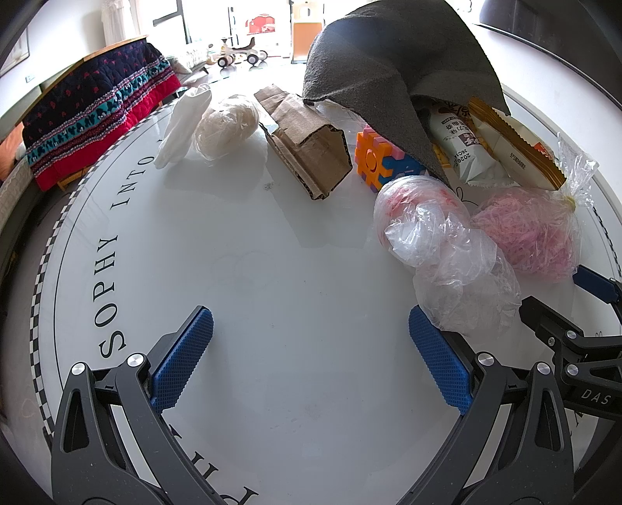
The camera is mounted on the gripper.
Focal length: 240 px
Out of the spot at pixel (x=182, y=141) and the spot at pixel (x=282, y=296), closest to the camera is the spot at pixel (x=282, y=296).
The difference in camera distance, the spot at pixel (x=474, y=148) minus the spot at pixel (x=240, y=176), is -4.8 centimeters.
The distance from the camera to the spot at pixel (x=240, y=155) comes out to 18.9 centimeters.
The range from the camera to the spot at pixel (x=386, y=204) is 10.6 centimeters.
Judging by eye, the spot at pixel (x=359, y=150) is 15.8 centimeters from the camera.
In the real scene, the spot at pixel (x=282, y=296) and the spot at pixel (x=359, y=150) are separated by 11.2 centimeters, point to point.
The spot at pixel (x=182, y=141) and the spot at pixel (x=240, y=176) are 6.2 centimeters apart.
